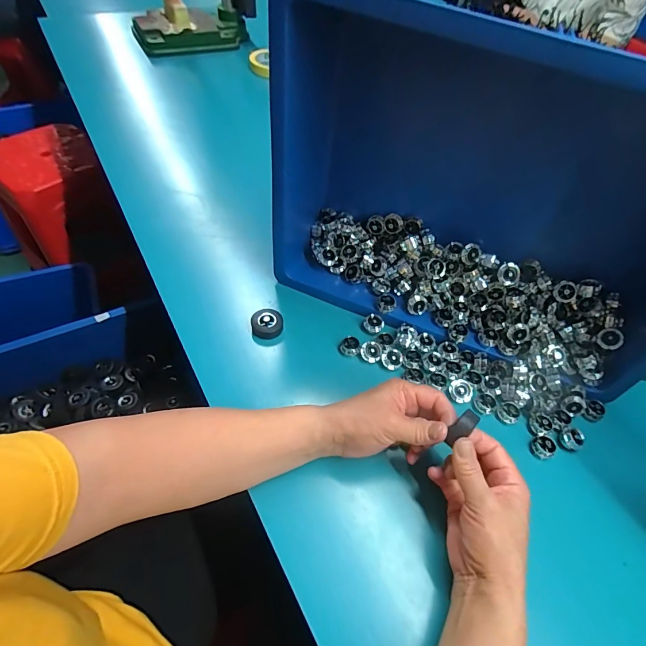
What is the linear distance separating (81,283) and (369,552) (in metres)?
1.224

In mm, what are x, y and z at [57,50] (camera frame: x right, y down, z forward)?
(-744, -763, 1208)

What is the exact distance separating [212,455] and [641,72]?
432 millimetres

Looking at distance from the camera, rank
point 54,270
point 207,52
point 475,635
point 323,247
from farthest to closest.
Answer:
point 54,270, point 207,52, point 323,247, point 475,635

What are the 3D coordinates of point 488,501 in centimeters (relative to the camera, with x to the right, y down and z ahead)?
(12.9, 13.9, 28.2)

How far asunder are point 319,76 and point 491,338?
0.344m

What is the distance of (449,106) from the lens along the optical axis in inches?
16.76

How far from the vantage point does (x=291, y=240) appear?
0.532 meters

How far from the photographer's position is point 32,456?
0.904ft

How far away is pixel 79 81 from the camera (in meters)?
1.108

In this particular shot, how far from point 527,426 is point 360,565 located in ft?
0.790

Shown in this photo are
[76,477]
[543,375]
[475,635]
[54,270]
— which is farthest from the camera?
[54,270]

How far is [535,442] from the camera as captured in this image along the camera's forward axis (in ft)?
1.312

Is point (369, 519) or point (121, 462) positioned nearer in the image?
point (121, 462)

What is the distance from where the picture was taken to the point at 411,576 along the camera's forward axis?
1.027ft

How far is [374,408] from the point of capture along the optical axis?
339 mm

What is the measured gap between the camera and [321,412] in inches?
13.89

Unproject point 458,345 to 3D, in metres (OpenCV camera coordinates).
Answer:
(0.169, 0.029, 0.466)

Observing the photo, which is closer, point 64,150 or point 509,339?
point 509,339

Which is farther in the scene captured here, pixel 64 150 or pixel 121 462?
pixel 64 150

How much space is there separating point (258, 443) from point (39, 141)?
1.500m

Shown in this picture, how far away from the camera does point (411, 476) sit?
0.373 metres

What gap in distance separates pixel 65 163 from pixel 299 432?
1.282m
